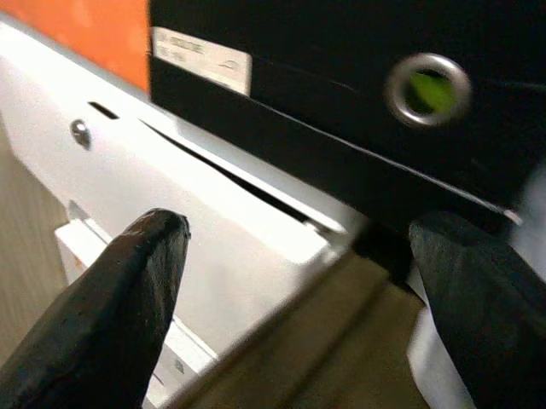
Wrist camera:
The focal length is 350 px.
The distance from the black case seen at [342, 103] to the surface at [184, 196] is one hundred eighteen millimetres.
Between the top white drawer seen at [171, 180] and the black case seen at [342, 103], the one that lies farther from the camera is the top white drawer.
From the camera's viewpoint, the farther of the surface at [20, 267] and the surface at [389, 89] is the surface at [20, 267].
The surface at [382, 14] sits one hundred thirteen millimetres from the camera.
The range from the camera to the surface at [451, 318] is seventy-nine millimetres.
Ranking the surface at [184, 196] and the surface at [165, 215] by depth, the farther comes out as the surface at [184, 196].
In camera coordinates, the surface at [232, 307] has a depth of two hundred twenty-eight millimetres.
